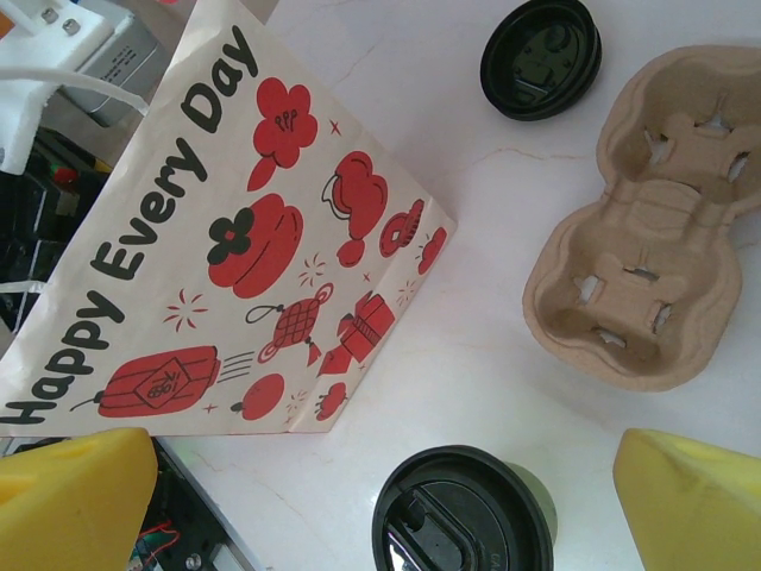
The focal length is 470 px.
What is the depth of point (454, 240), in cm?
39.2
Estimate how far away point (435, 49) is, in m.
0.460
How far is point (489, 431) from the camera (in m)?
0.337
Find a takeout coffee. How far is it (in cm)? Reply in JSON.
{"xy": [464, 518], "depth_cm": 21.3}
